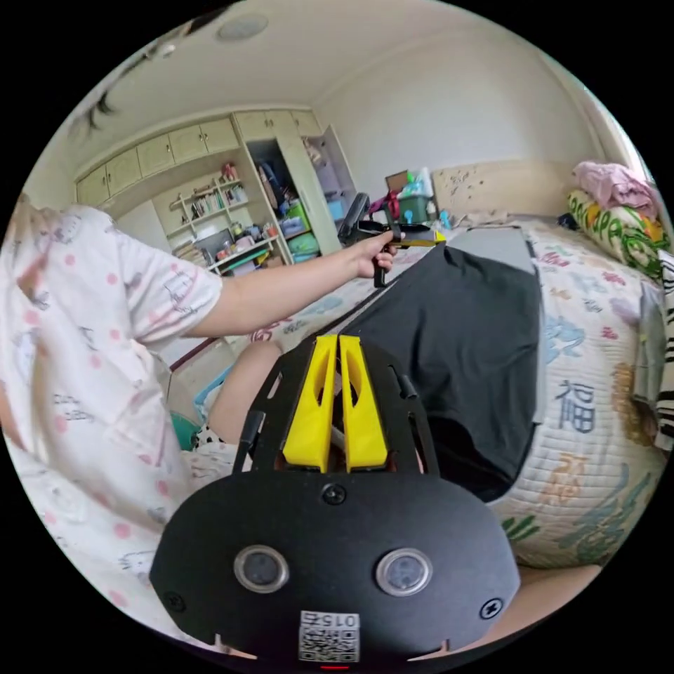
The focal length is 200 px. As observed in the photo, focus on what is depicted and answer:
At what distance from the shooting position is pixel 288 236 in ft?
10.529

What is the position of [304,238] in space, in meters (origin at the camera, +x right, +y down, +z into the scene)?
(-0.607, -1.949, 3.380)

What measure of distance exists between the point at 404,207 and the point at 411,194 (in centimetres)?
24.1

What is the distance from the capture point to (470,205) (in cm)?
202.7

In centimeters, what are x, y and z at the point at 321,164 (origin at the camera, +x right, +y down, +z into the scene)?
(-31.3, -369.8, 313.6)

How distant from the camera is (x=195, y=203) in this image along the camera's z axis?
8.141 feet

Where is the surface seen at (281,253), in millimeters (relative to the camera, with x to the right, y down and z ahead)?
(-967, -1580, 3210)

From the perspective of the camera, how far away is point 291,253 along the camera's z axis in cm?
337.5

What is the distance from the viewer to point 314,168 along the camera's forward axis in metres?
3.103

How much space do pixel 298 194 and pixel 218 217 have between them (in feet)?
5.101

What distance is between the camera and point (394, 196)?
2.540 metres

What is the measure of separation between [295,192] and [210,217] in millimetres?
1636

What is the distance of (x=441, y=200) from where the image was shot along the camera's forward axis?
2.310 m

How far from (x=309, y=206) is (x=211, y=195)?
6.165 feet

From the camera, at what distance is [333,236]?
348.3cm

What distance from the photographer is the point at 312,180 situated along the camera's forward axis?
3009mm
